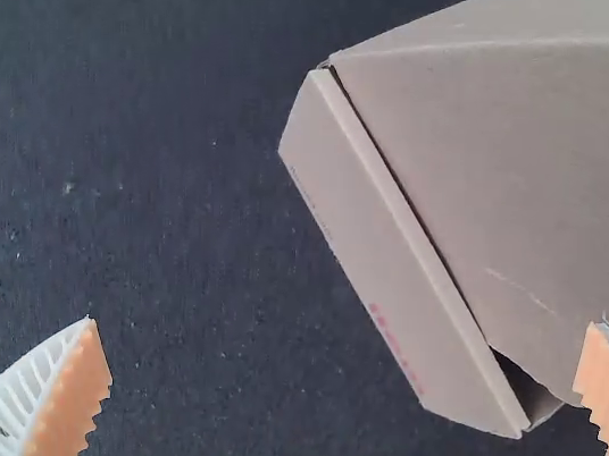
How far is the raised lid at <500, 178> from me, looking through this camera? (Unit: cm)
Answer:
Depth: 13.1 centimeters.
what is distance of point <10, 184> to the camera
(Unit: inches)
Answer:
It's roughly 9.6 inches from the lens.
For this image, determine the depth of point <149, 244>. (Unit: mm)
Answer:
Estimated at 249 millimeters.
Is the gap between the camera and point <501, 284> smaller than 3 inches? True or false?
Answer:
False.
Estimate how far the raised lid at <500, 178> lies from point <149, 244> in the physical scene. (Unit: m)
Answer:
The distance is about 0.160 meters.
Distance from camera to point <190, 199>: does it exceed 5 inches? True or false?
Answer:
True.
